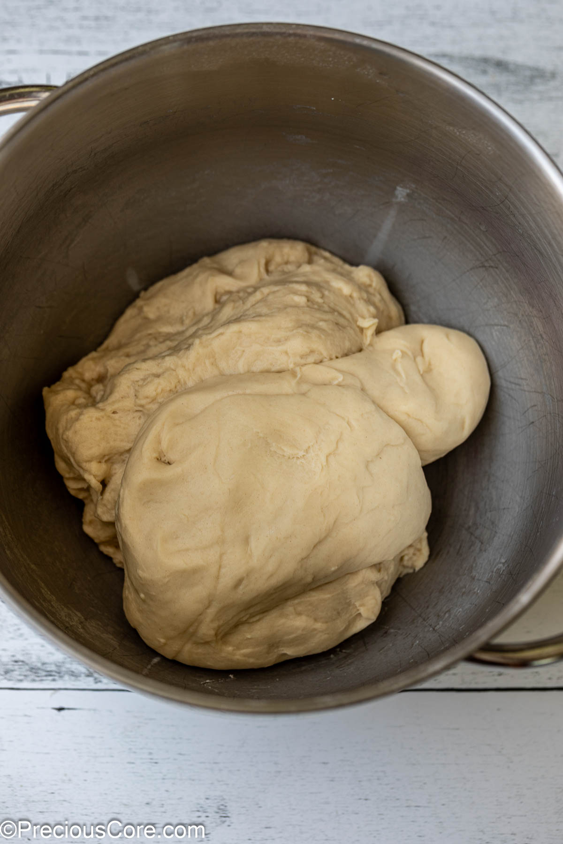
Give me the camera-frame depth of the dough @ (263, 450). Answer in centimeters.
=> 33 centimeters
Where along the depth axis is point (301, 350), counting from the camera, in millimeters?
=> 339 millimeters
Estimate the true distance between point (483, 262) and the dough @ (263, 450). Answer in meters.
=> 0.12 meters
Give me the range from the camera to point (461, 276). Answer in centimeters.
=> 36 centimeters
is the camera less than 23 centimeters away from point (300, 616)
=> nope
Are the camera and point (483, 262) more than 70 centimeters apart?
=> nope
